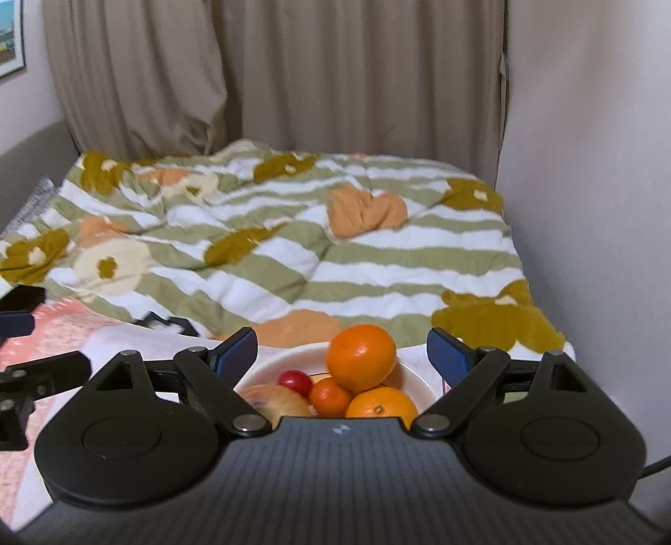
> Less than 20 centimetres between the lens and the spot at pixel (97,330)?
no
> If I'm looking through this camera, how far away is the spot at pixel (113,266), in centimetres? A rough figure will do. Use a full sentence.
The estimated depth of the spot at pixel (113,266) from the camera is 67 centimetres.
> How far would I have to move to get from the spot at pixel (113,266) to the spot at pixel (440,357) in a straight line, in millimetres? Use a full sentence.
The straight-line distance between the spot at pixel (113,266) and the spot at pixel (440,357) is 848 millimetres.
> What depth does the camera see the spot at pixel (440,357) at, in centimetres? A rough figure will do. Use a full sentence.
The distance from the camera to the spot at pixel (440,357) is 12 centimetres.
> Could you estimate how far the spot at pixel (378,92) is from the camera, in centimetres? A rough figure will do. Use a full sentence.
In this image, the depth of the spot at pixel (378,92) is roughly 111 centimetres.
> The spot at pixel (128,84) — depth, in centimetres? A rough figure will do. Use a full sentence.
The spot at pixel (128,84) appears at a camera distance of 100 centimetres.
